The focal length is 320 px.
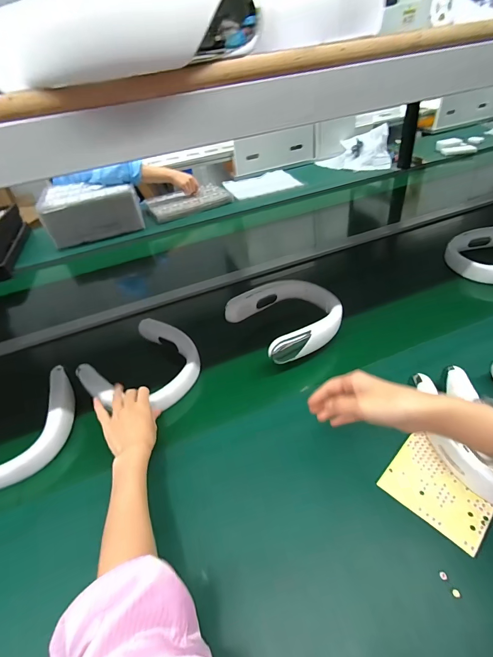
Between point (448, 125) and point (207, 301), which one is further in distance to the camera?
point (448, 125)

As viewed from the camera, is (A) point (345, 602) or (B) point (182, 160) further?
(B) point (182, 160)

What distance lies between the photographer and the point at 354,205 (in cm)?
229.2

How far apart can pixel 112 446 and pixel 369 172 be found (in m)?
1.46

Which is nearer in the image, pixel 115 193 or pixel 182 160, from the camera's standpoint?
pixel 115 193

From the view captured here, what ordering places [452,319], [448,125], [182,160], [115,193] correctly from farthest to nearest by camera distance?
[448,125] > [182,160] > [115,193] > [452,319]

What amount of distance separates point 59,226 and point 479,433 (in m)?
1.25

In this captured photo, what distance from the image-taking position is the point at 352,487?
1.459 ft

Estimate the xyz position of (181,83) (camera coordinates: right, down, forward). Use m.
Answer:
(-0.052, -0.198, 0.259)

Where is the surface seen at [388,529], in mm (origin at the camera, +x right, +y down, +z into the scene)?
(170, 240, 391)

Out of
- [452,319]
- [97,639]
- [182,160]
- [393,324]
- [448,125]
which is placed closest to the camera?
[97,639]

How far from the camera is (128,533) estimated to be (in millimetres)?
345

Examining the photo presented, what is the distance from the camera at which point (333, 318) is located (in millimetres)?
632

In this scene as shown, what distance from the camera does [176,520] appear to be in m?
0.43

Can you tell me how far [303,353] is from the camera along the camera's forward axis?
576 millimetres

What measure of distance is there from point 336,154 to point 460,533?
63.52 inches

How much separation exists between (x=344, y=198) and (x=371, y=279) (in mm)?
488

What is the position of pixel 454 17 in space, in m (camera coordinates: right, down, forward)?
(0.261, -0.391, 0.396)

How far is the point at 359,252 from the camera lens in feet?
6.22

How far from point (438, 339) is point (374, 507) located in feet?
1.58

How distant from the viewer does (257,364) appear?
0.65m

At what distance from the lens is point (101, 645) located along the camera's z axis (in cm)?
23.3

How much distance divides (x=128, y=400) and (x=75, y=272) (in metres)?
0.86
